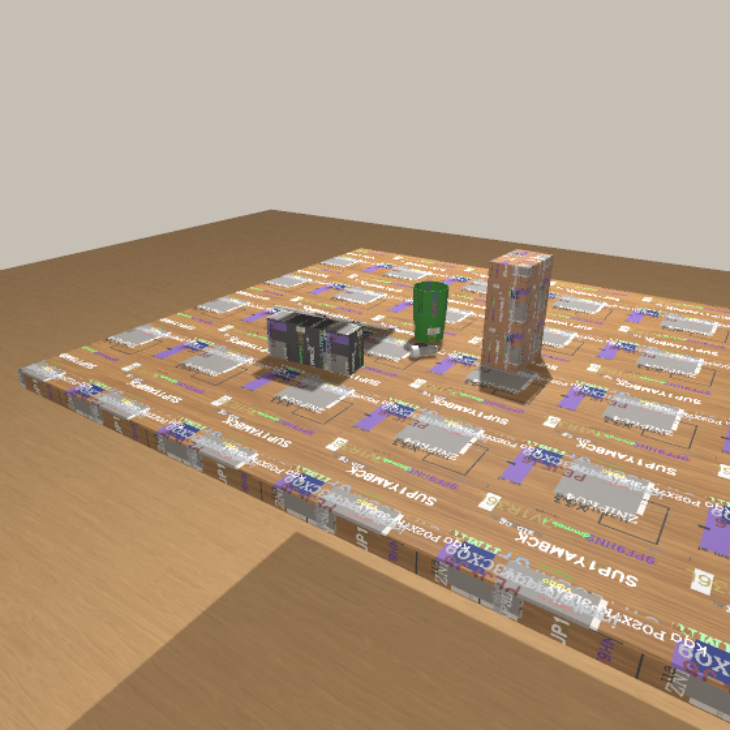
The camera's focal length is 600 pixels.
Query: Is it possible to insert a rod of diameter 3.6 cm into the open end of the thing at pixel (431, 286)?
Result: yes
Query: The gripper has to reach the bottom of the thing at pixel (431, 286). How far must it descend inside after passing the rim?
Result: 8.3 cm
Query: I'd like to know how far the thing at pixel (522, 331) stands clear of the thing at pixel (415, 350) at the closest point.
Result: 6.6 cm
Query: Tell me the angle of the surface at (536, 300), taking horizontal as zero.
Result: 90°
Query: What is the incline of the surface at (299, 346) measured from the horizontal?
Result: 90°
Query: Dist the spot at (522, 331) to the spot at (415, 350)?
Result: 15.6 cm
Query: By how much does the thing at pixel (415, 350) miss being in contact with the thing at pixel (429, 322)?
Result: 4.2 cm
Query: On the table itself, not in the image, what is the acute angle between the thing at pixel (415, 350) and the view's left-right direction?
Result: 13°
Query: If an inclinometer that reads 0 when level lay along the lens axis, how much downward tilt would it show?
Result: 25°
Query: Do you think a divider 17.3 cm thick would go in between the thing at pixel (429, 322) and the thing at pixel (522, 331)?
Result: no
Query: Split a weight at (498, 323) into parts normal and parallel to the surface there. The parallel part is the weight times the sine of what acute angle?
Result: 90°
